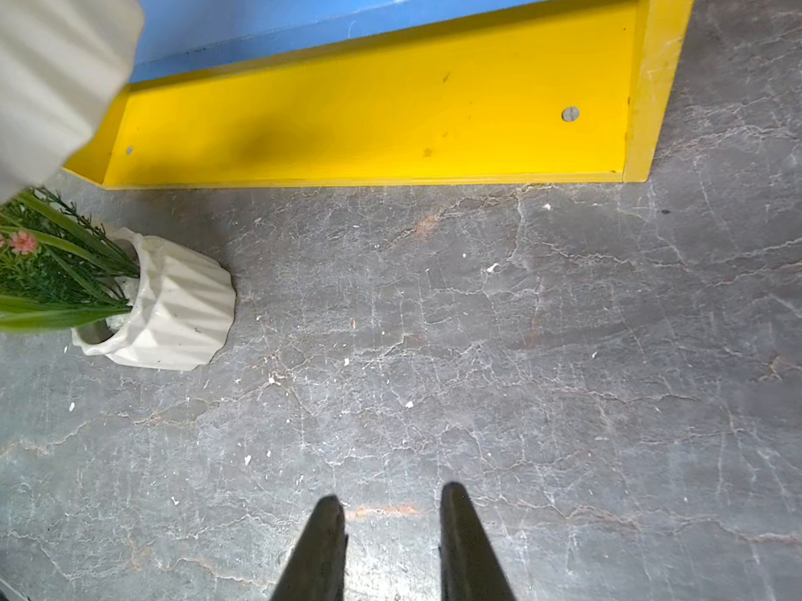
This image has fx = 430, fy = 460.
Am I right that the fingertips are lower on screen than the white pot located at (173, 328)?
yes
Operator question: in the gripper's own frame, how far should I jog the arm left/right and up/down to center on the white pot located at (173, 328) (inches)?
left: 5.9 inches, then down: 2.8 inches
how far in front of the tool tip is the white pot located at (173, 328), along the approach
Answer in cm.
19.5 centimetres
